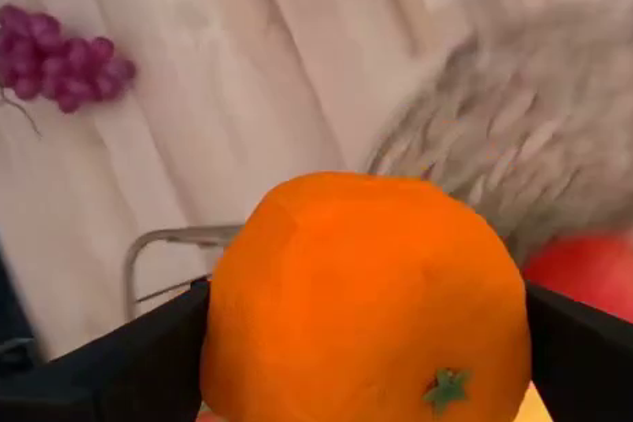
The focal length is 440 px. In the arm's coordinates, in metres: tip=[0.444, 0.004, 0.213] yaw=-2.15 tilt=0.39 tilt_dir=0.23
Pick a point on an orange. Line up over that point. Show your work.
Orange: pixel (366, 321)
Going straight down, the gripper lands at: (374, 296)
Error right in the picture ≈ 0.005 m
Error up in the picture ≈ 0.005 m, ignoring height (the point only appears below the landing spot because of the viewpoint)
Picture right, in the arm's axes = (cos(yaw), sin(yaw)) = (cos(-2.15), sin(-2.15)) = (-0.547, -0.837)
Picture up, in the arm's axes = (-sin(yaw), cos(yaw)) = (0.837, -0.547)
Move = error right × picture right + error up × picture up = 0.005 × (-0.547, -0.837) + 0.005 × (0.837, -0.547) = (0.001, -0.007) m
Target = tip + move = (0.444, 0.004) + (0.001, -0.007) = (0.445, -0.003) m
Length of the move = √(0.001² + (-0.007)²) = 0.007 m
Already lined up (within 0.02 m)? 0.007 < 0.02, so yes
